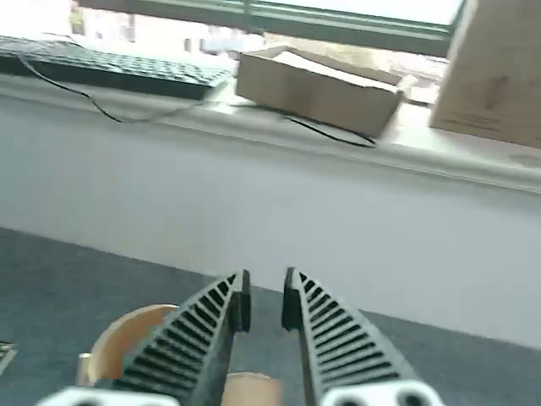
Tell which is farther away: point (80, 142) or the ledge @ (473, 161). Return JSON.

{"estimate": "point (80, 142)"}

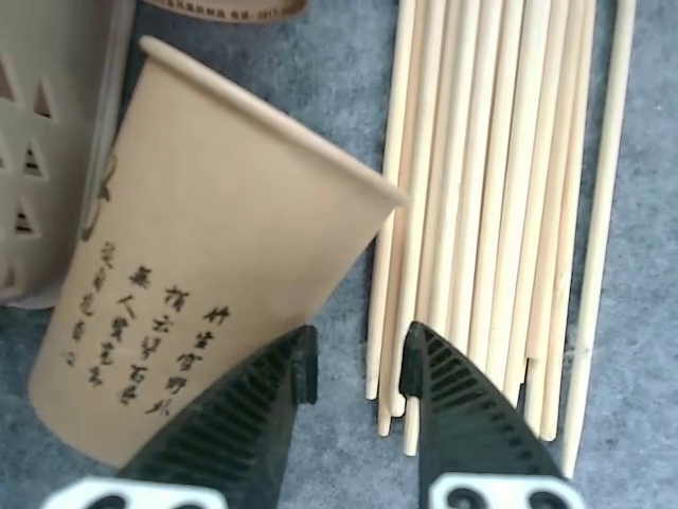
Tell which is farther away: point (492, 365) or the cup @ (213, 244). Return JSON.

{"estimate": "point (492, 365)"}

